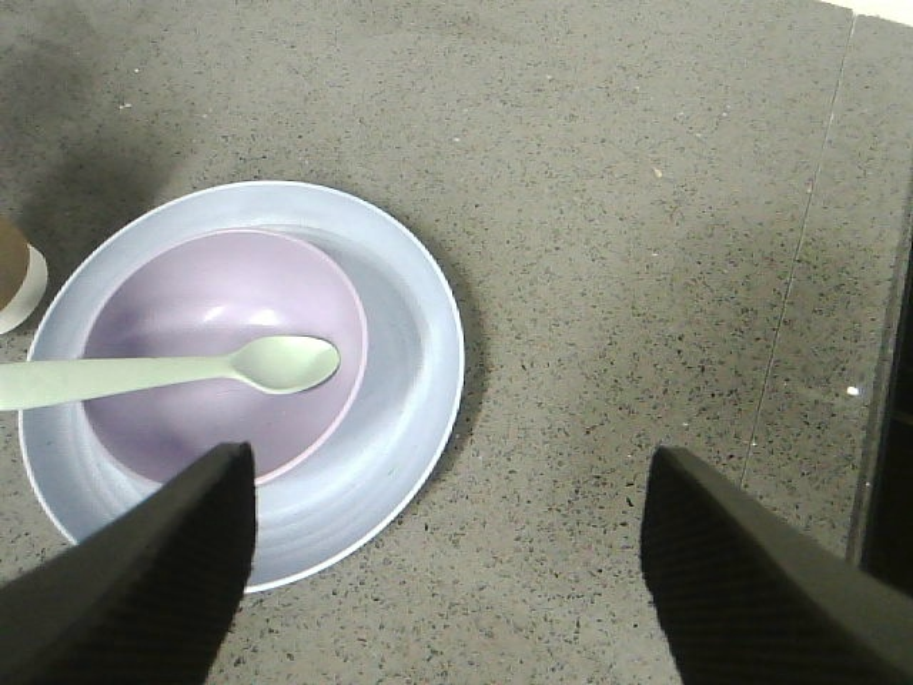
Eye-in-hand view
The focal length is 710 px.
Placing a thin print of this photo face down on a lightbox and looking down through the paper, which side would the bowl seen at (223, 288) appear on: right or left?
A: right
B: left
A
Would a gripper entering from the right border of the photo reach the cup seen at (23, 270) sooner than one entering from the left border?
A: no
B: yes
A
If the camera wanted to lean toward the spoon seen at (280, 364), which way would it lean, right or left?
A: right
B: left
B
Is the cup seen at (23, 270)'s pixel column index in the image lower than the spoon seen at (280, 364)'s?
A: no
B: yes
B
